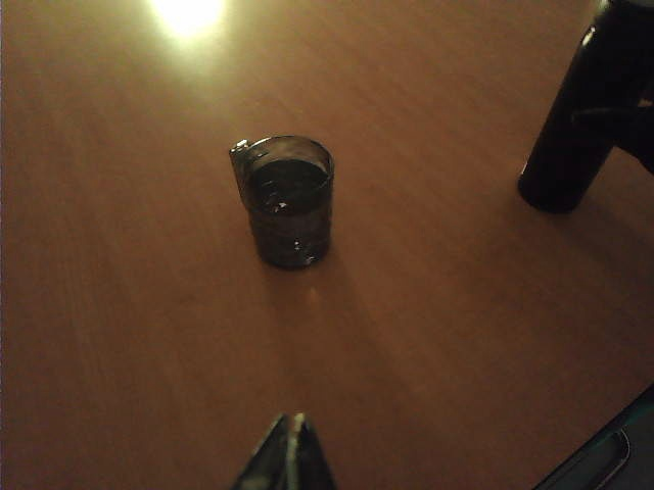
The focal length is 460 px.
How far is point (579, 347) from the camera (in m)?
0.395
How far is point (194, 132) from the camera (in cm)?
56.8
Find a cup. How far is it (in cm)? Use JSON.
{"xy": [284, 173], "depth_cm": 42.8}
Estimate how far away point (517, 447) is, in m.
0.343
